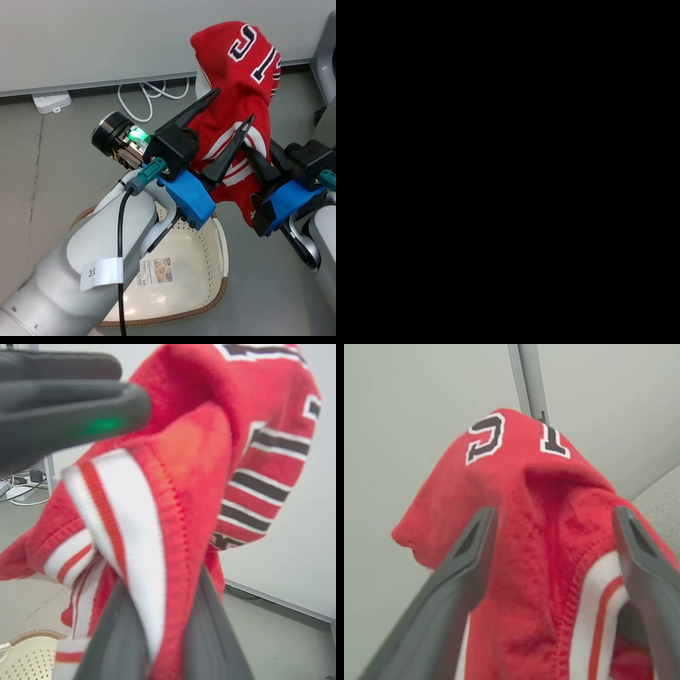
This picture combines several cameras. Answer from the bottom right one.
Q: What's the difference between how far pixel x=520, y=428 is and how far the cloth at x=538, y=479 is from the camera? (Unit: mm) Use a full sentence.
A: From the camera, pixel x=520, y=428 is more distant than the cloth at x=538, y=479 by 24 millimetres.
Q: What's the camera-distance offset of pixel x=504, y=397 beyond pixel x=495, y=482? (Unit: mm) Use a full sentence.
A: The camera's distance to pixel x=504, y=397 is greater than its distance to pixel x=495, y=482 by 493 millimetres.
Q: How far is pixel x=578, y=540 from me, looking through this camera? (Unit: mm) Tell me briefly.
A: Looking through the camera, pixel x=578, y=540 is about 108 millimetres away.
Q: Is pixel x=656, y=383 nearer the camera than pixel x=618, y=362, or is it the reverse? Use a full sentence.
A: For pixel x=656, y=383 versus pixel x=618, y=362, closer to the camera is pixel x=618, y=362.
Q: depth of pixel x=615, y=374
(Unit: mm) Use a full sentence.
A: As far as I can tell, pixel x=615, y=374 is 786 millimetres from the camera.
